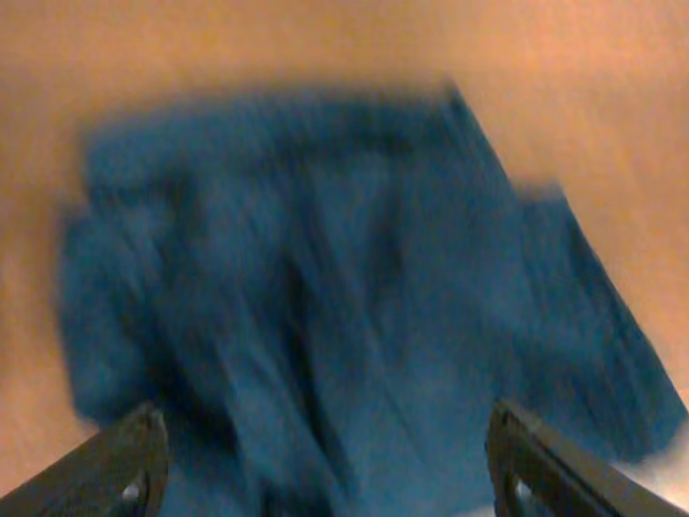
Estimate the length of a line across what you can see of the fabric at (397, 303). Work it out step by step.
Actual span ≈ 36.5 cm
Edge pixels: (61, 303), (622, 303)
Apparent span = 622 − 61 = 561 px
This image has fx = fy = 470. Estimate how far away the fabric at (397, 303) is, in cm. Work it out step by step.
Distance = focal length × actual span / apparent span = 470 × 36.5 / 561 = 30.6 cm
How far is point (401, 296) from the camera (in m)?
0.302
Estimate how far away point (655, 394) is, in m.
0.309
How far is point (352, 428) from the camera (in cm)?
27.0
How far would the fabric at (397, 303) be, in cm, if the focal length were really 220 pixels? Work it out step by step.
Distance = focal length × actual span / apparent span = 220 × 36.5 / 561 = 14.3 cm
